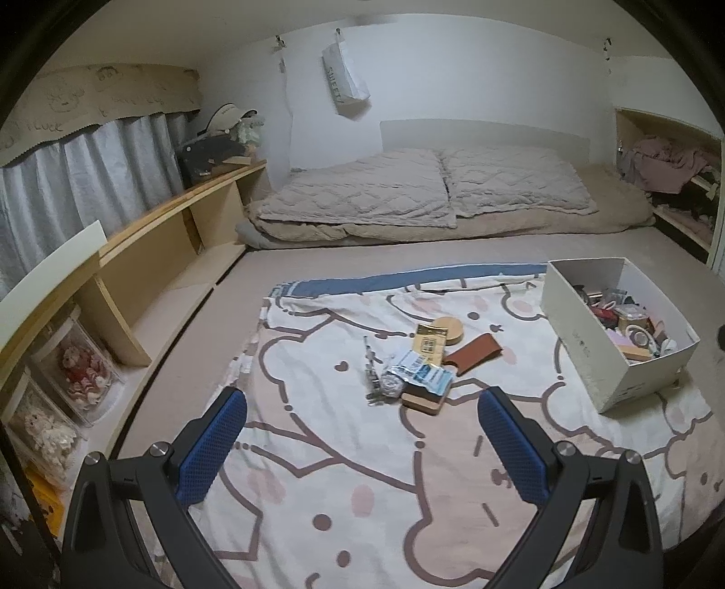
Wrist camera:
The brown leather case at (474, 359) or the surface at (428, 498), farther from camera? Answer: The brown leather case at (474, 359)
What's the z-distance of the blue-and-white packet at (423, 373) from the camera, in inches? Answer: 16.3 in
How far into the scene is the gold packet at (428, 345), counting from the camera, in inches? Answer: 17.8 in
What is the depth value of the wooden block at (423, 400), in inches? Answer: 15.6 in
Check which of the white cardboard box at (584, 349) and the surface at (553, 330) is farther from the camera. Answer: The surface at (553, 330)
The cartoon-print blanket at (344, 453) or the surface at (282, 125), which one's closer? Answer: The cartoon-print blanket at (344, 453)
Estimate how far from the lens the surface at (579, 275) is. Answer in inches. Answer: 18.8 in
